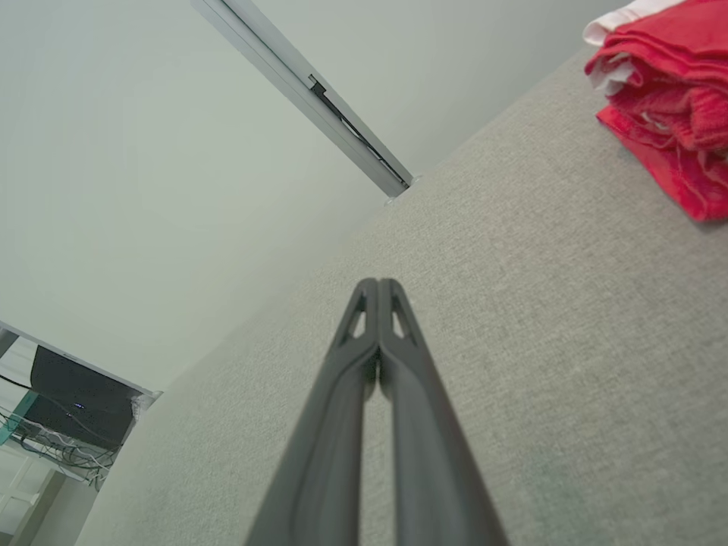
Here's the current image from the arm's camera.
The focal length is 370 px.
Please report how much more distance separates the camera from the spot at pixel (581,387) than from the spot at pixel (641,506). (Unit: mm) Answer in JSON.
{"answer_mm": 33}

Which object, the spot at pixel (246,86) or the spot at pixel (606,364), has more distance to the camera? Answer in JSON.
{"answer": "spot at pixel (246,86)"}

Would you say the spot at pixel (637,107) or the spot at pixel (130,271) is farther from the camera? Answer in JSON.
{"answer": "spot at pixel (130,271)"}

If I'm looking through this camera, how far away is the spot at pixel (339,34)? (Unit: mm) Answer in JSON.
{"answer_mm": 567}

